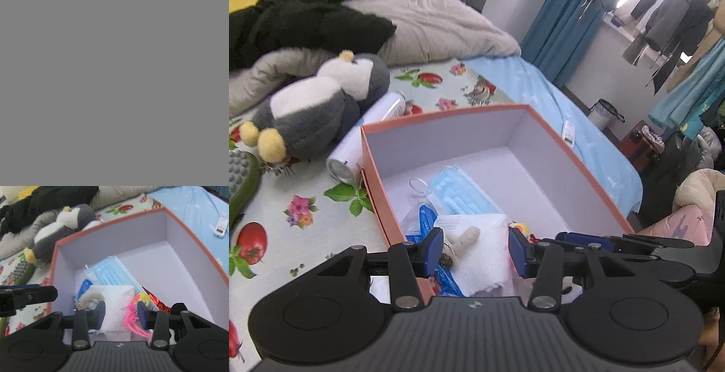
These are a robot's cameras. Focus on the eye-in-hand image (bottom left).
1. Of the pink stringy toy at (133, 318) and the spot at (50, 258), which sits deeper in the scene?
The spot at (50, 258)
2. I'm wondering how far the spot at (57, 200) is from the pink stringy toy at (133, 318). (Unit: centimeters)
57.5 cm
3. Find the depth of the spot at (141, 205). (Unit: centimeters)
54.3 cm
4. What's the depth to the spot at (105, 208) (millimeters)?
597 mm
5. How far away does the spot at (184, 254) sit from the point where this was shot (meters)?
0.298 m
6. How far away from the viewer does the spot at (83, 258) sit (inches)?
15.3 in
